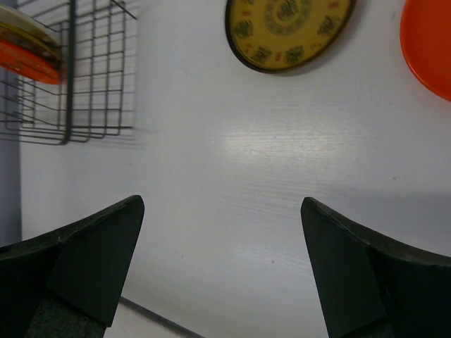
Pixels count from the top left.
Q1. right shift needed to reach the yellow plate at column 275, row 35? Answer yes or no.
A1. Yes

Q2. Measured only along the gripper's pointing direction, how far away from the fingertips is the orange plate at column 426, row 17? [centimetres]
A2. Roughly 16.6cm

Q3. Where is the orange plate at column 426, row 17 left-right relative to the gripper fingers, and how far? [centimetres]
A3. Right 17.0cm

